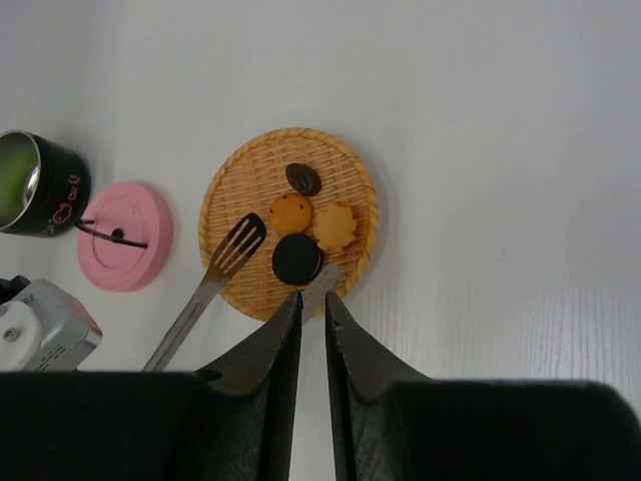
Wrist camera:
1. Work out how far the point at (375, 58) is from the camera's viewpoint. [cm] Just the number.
36.7
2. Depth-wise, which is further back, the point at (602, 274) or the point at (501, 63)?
point at (501, 63)
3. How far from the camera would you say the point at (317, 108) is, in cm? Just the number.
38.2
